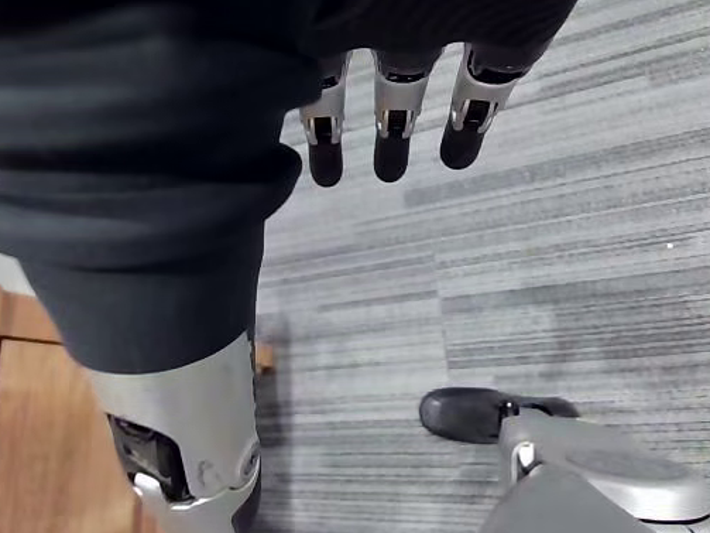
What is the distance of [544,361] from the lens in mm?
576

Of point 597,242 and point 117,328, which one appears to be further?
point 597,242

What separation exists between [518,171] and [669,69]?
25.8cm

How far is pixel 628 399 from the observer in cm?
54.3

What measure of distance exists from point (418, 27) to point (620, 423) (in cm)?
60.4

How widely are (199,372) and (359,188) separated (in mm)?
693

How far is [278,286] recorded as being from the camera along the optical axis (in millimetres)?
737

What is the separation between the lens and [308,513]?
0.61 metres

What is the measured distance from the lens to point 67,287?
0.201 ft

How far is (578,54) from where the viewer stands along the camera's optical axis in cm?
69.7

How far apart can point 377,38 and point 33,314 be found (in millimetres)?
436

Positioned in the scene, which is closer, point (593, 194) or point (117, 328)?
point (117, 328)

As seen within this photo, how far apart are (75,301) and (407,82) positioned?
11.9 cm

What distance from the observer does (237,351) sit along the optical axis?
8.4 centimetres

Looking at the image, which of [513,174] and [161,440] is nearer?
[161,440]

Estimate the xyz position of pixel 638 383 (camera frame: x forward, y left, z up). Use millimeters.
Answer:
(546, -351, -145)

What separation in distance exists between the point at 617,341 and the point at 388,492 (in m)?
0.36

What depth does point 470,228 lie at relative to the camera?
2.168ft

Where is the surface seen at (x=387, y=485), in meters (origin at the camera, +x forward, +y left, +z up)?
(0.598, -0.046, -0.308)

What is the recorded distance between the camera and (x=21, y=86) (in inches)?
1.80

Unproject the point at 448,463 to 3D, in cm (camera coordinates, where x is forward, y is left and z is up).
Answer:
(58.7, -12.7, -26.9)
